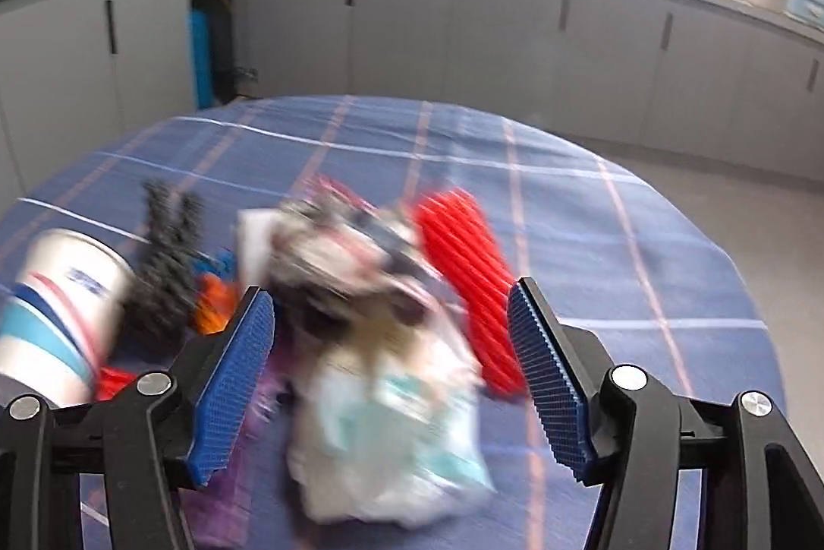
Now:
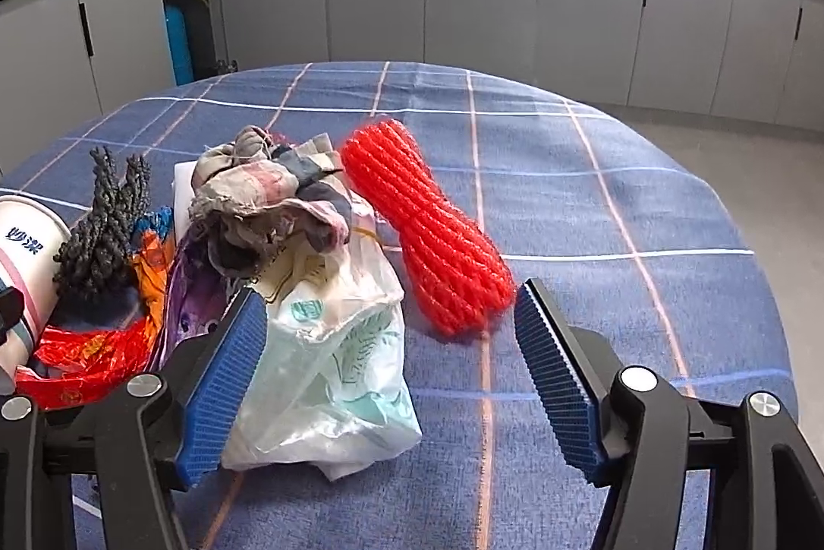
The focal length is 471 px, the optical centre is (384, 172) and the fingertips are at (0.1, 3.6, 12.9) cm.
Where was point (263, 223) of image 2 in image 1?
[357, 298]
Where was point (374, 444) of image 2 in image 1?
[452, 499]
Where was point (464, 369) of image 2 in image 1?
[514, 426]
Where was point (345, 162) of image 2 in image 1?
[420, 231]
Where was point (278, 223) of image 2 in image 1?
[371, 299]
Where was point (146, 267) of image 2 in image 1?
[210, 313]
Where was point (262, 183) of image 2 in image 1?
[355, 258]
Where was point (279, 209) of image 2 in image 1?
[373, 286]
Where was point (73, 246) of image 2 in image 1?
[139, 291]
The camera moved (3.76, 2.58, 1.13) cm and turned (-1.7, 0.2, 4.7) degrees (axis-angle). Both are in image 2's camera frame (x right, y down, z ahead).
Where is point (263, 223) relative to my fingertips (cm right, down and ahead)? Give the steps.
In image 1: (357, 298)
Lens distortion: small
Without the rotation = (357, 298) rotated by (1.7, -0.2, -4.7) degrees = (365, 285)
Shift in x = 365 - 263 = 102 px
Pixels from centre = 365 - 384 = -19 px
Depth = (focal length * move right - pixels from centre * move ahead) / shift = (471 * 3.76 - (-19) * 1.13) / 102 = (1770.96 - (-21.47)) / 102 = 1792.43 / 102 = 17.6 cm
Right of the camera = (x - centre x) * depth / focal length = (263 - 384) * 17.6 / 471 = -4.5 cm
Down from the camera = (y - centre y) * depth / focal length = (223 - 172) * 17.6 / 471 = 1.9 cm
From the fingertips = (right, down, depth) - fingertips = (-4.5, 1.9, 17.6) - (0.1, 3.6, 12.9) = (-4.6, -1.7, 4.7) cm
Between the fingers? no
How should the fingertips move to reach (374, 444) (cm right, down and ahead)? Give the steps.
In image 1: (452, 499)
Lens distortion: too large to triangulate
Estimated depth ≈ 13.3 cm
Right of the camera ≈ -0.3 cm
Down from the camera ≈ 8.7 cm
From the fingertips = (right, down, depth) - fingertips = (-0.3, 8.7, 13.3) - (0.1, 3.6, 12.9) = (-0.4, 5.1, 0.4) cm
Between the fingers? no
